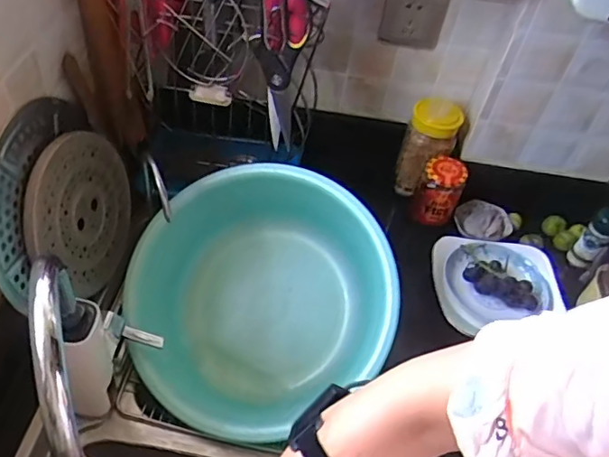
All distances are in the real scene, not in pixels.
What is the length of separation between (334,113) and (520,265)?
401 millimetres

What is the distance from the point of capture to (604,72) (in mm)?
784

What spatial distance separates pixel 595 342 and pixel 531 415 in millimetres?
56

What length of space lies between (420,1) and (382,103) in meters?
0.196

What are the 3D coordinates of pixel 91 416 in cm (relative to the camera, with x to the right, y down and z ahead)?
(-27.3, 24.1, 67.5)

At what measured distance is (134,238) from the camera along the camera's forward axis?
2.816 ft

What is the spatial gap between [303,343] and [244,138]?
373 mm

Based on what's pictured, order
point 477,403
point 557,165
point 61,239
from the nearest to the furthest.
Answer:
point 477,403 < point 61,239 < point 557,165

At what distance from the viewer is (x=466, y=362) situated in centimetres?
38.3

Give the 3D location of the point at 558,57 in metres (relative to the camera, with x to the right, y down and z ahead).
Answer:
(0.345, -0.234, 0.763)

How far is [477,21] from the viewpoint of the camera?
831 mm

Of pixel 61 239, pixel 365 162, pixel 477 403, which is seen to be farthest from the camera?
pixel 365 162

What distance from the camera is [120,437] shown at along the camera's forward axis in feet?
2.267

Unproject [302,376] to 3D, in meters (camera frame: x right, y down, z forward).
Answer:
(-0.004, 0.230, 0.845)

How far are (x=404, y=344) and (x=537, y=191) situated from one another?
1.176ft

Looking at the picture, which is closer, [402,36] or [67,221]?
[67,221]

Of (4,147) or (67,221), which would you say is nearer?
(4,147)

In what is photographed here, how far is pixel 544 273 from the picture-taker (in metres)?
0.859

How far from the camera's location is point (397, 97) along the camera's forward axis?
951 millimetres

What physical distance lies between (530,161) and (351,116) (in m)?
0.308

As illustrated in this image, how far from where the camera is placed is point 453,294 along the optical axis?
2.684 feet

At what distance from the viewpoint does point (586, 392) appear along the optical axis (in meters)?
0.300

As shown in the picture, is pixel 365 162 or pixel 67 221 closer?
pixel 67 221
